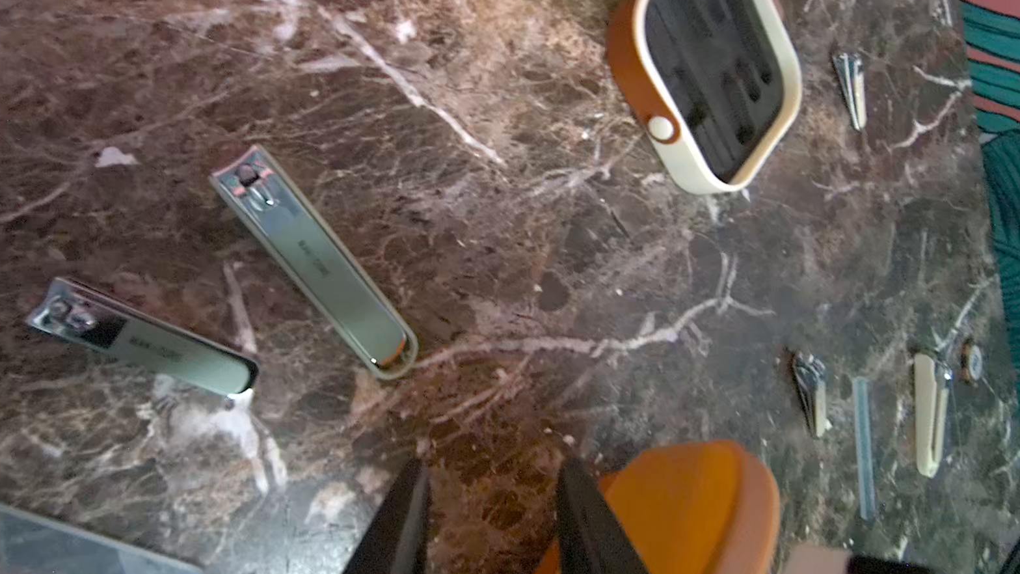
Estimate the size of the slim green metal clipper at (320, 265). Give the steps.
Real size ≈ 8.7 cm
Edges: (234, 161), (408, 370)
Size in pixels = √((408 − 234)² + (370 − 161)²) = 272 px
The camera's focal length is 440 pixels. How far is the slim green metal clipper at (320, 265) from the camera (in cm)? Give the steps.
Depth = focal length × real size ÷ size in pixels = 440 × 8.7 ÷ 272 = 14.1 cm
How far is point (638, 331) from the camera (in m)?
0.216
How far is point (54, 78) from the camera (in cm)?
12.2
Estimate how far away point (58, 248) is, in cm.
12.1
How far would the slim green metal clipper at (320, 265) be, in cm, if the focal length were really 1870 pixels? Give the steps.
Depth = focal length × real size ÷ size in pixels = 1870 × 8.7 ÷ 272 = 59.8 cm
